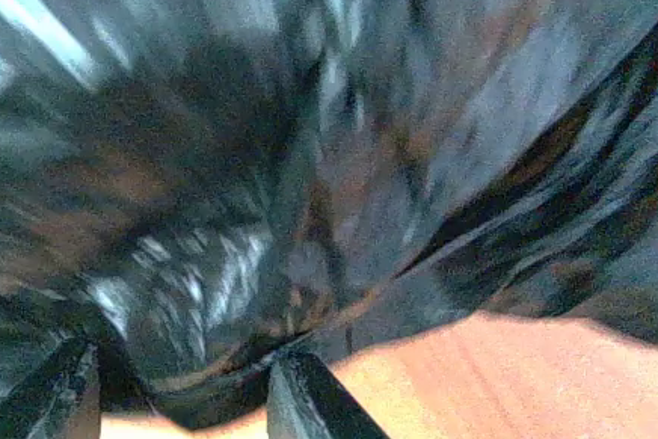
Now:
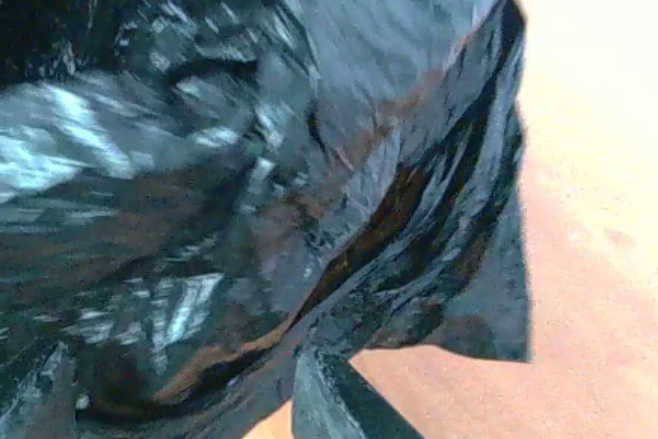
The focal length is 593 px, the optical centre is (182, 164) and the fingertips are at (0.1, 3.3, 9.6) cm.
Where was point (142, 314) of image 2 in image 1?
[171, 292]
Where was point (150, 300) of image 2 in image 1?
[179, 276]
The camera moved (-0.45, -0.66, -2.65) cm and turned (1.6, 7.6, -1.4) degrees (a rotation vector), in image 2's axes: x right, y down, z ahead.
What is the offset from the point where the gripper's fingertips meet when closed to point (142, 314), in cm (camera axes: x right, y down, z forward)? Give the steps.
In image 1: (171, 292)
Lens distortion: small
Without the rotation = (171, 292) rotated by (-1.6, -7.6, 1.4) degrees = (88, 310)
Parallax in x = 88 − 142 = -54 px
Pixels from centre = 88 − 182 = -94 px
Depth = (focal length × move right − pixels from centre × move ahead) / parallax = (593 × (-0.45) − (-94) × (-2.65)) / (-54) = (-266.85 − 249.1) / (-54) = -515.95 / (-54) = 9.6 cm
Right of the camera = (x − centre x) × depth / focal length = (142 − 182) × 9.6 / 593 = -0.6 cm
Down from the camera = (y − centre y) × depth / focal length = (314 − 164) × 9.6 / 593 = 2.4 cm
Offset = (right, down, depth) − fingertips = (-0.6, 2.4, 9.6) − (0.1, 3.3, 9.6) = (-0.7, -0.9, 0.0) cm
Between the fingers? yes
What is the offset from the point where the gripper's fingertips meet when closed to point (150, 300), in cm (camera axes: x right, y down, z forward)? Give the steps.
In image 1: (179, 276)
Lens distortion: small
Without the rotation = (179, 276) rotated by (-1.6, -7.6, 1.4) degrees = (97, 293)
Parallax in x = 97 − 150 = -53 px
Pixels from centre = 97 − 182 = -85 px
Depth = (focal length × move right − pixels from centre × move ahead) / parallax = (593 × (-0.45) − (-85) × (-2.65)) / (-53) = (-266.85 − 225.25) / (-53) = -492.1 / (-53) = 9.3 cm
Right of the camera = (x − centre x) × depth / focal length = (150 − 182) × 9.3 / 593 = -0.5 cm
Down from the camera = (y − centre y) × depth / focal length = (300 − 164) × 9.3 / 593 = 2.1 cm
Offset = (right, down, depth) − fingertips = (-0.5, 2.1, 9.3) − (0.1, 3.3, 9.6) = (-0.6, -1.2, -0.3) cm
Between the fingers? maybe
